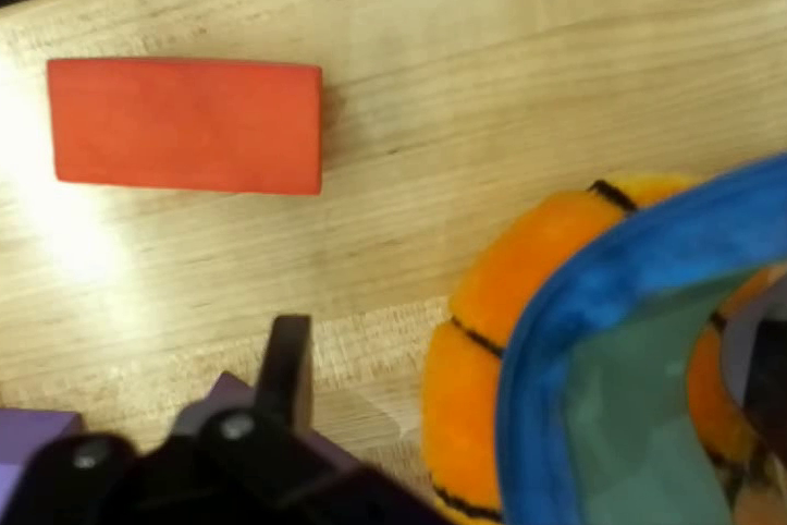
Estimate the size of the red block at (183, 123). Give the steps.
Actual size ≈ 7.8 cm
Endpoints: (51, 118), (319, 130)
Size in the image = √((319 - 51)² + (130 - 118)²) = 268 px
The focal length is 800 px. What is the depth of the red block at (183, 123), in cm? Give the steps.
Distance from the camera = focal length × actual size / size in the image = 800 × 7.8 / 268 = 23.3 cm
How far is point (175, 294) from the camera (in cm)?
28.5
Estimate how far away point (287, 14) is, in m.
0.253
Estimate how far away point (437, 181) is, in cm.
26.6
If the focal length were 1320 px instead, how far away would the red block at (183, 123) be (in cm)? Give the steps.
Distance from the camera = focal length × actual size / size in the image = 1320 × 7.8 / 268 = 38.4 cm
